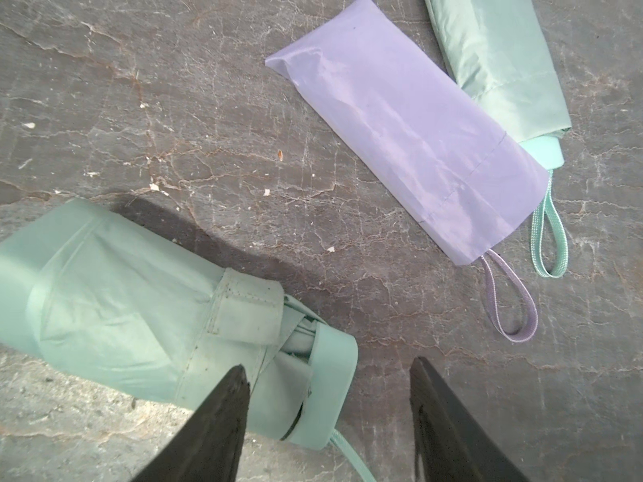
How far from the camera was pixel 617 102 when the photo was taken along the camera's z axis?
24.9cm

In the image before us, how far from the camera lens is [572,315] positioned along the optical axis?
20.5 cm

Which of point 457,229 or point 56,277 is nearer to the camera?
point 56,277

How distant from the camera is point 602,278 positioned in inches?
8.47

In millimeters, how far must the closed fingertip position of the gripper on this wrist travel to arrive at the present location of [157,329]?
72

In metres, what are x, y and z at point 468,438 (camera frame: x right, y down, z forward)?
(0.034, 0.043, 0.063)

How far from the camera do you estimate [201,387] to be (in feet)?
0.374

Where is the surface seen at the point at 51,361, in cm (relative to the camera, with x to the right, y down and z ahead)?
(-10.6, 4.4, 10.9)

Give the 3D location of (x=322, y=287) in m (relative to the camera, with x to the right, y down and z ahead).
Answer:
(0.001, 0.027, 0.171)

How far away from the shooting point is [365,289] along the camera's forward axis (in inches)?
6.93

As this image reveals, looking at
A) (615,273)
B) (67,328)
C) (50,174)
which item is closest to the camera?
(67,328)

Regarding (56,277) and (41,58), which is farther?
(41,58)

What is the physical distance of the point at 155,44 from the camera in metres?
0.171

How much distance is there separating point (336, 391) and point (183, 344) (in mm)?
72

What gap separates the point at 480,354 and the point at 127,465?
21.5cm

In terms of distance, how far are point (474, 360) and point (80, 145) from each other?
275mm

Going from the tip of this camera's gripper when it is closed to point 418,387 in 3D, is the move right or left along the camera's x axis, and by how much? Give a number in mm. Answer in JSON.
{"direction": "right", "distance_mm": 30}

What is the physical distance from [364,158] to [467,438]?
0.459 feet

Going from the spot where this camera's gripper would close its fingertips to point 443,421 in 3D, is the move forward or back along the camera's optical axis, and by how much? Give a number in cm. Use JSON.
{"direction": "back", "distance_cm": 2.5}

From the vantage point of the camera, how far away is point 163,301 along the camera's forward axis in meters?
0.113

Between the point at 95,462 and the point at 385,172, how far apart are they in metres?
0.209

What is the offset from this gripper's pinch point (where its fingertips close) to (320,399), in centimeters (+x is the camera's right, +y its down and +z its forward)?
(-0.3, 2.1, 3.3)

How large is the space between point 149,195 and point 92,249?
0.184ft

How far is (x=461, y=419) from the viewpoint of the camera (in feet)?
0.225

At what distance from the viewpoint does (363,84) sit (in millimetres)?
157

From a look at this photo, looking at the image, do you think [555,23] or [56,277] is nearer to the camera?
[56,277]

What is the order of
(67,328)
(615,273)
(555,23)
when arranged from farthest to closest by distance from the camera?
(555,23) > (615,273) > (67,328)
